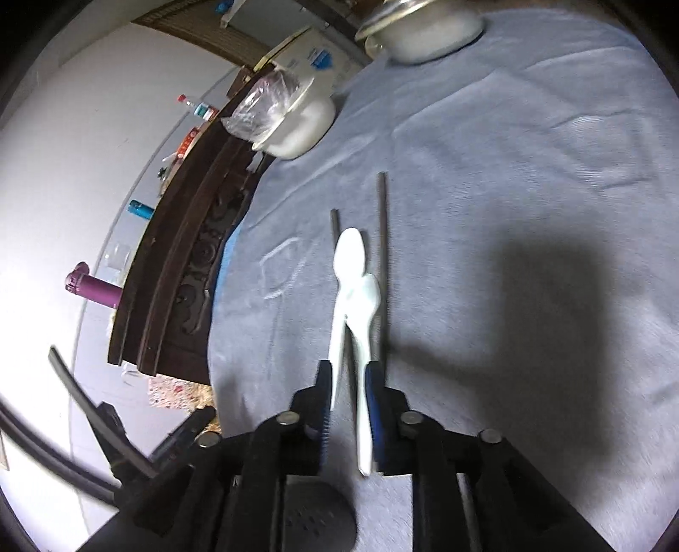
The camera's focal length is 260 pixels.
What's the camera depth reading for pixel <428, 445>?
The distance between the lens and pixel <428, 445> is 66 millimeters.

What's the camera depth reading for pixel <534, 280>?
The distance between the lens and pixel <534, 280> is 110 millimeters.

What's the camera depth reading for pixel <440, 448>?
The distance between the lens and pixel <440, 448> is 64 millimeters.

